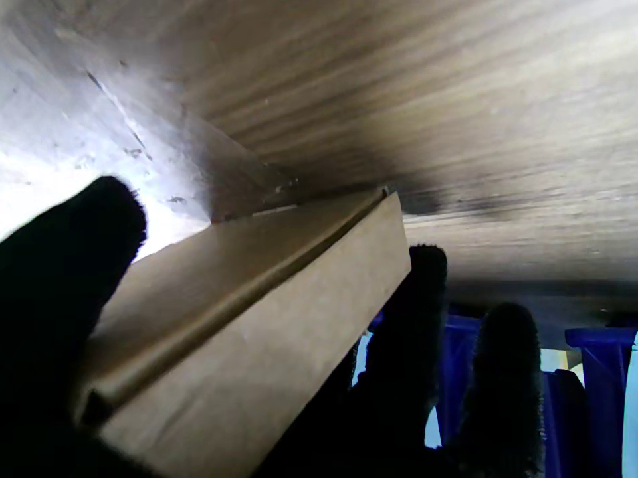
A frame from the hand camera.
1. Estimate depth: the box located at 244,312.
6.9 cm
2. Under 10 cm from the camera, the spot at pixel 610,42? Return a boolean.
true
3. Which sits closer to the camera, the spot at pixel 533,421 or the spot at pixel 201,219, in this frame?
the spot at pixel 533,421
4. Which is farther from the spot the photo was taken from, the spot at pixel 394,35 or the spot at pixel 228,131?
the spot at pixel 228,131
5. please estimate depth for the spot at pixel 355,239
10.1 cm
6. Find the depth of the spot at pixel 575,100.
8.4 cm
